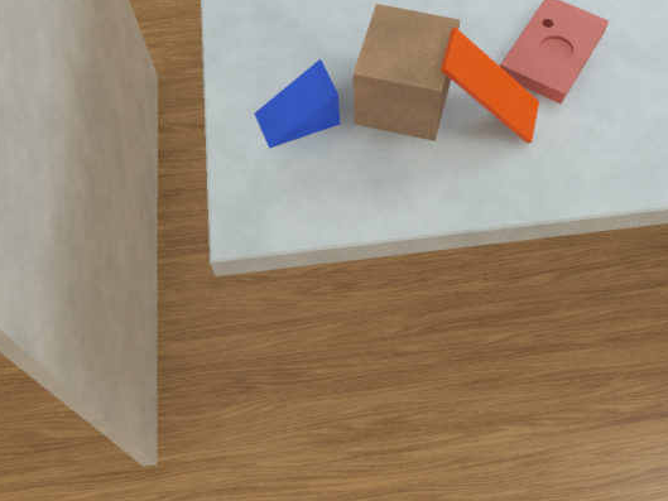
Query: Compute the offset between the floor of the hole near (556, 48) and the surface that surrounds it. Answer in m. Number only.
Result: 0.004
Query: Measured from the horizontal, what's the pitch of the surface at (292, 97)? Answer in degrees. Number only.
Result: 34
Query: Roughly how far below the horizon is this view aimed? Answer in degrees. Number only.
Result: 63
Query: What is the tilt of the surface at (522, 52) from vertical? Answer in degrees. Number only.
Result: 90
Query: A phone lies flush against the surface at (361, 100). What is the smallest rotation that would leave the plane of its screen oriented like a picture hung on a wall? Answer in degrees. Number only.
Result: 0
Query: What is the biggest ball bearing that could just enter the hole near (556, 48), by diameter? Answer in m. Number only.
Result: 0.031
